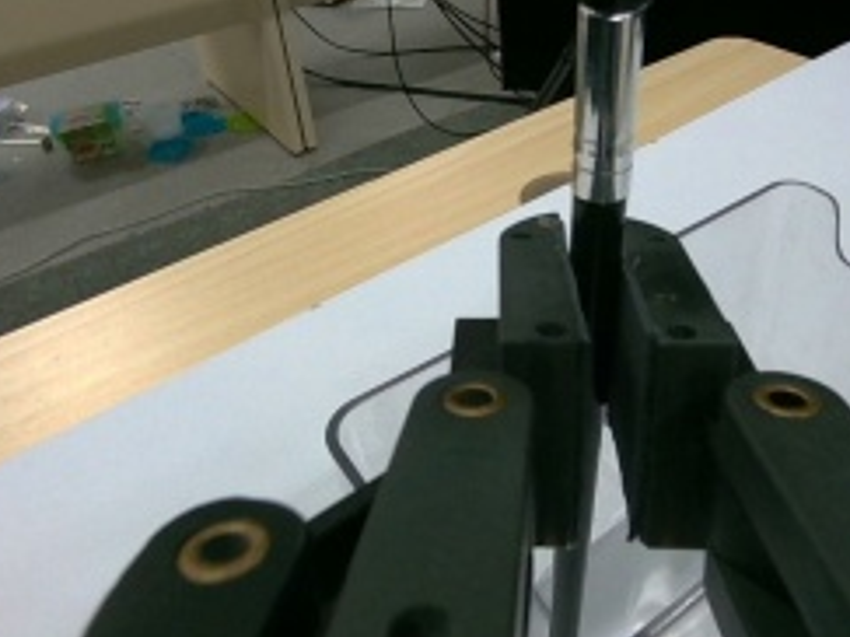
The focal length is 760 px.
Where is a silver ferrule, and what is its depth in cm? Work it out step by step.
Location: (610, 40)
Edge pixels: (602, 201), (611, 16)
Size in the image = √((611 − 602)² + (201 − 16)²) = 185 px
Physical size ≈ 2.2 cm
Distance from the camera = focal length × physical size ÷ size in the image = 760 × 2.2 ÷ 185 = 9.0 cm
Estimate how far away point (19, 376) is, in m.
0.314
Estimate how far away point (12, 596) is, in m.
0.213
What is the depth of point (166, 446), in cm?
25.5
